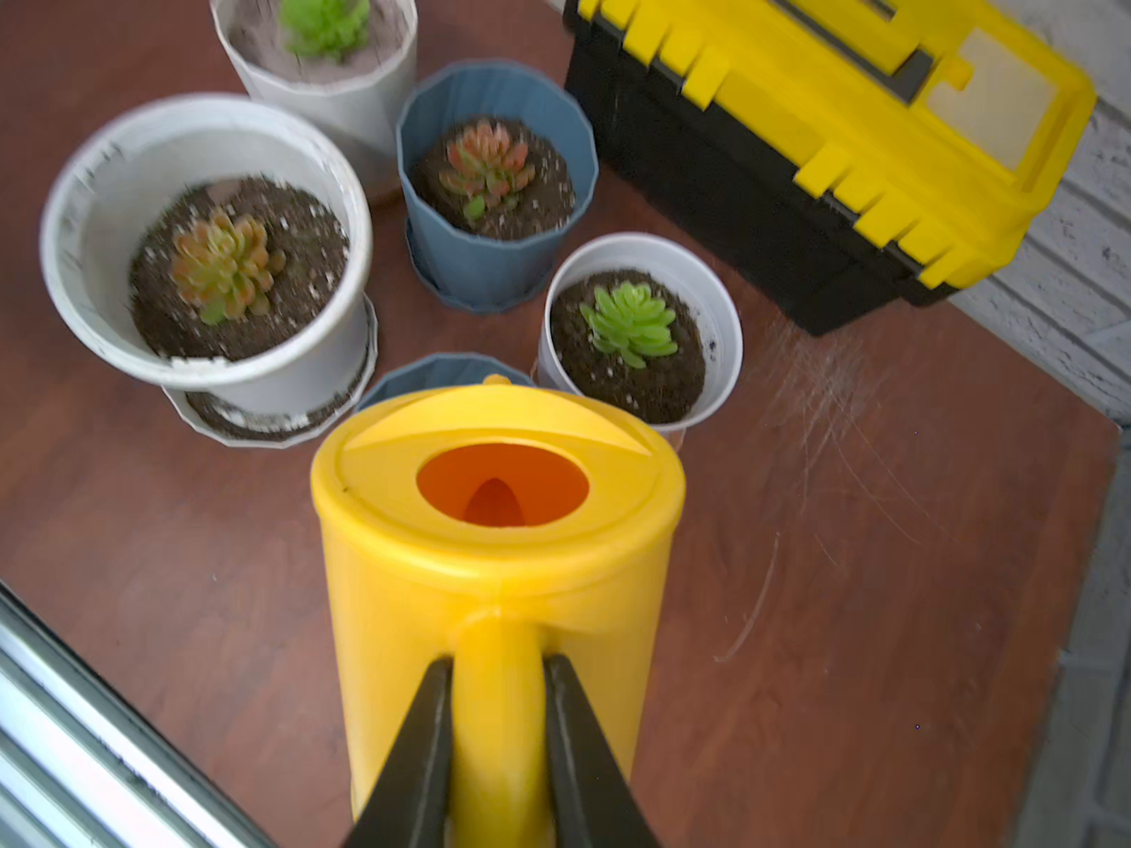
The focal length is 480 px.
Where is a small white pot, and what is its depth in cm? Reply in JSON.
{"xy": [191, 139], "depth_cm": 29.5}
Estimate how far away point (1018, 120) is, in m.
0.306
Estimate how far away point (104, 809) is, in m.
0.309
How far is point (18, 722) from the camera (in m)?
0.313
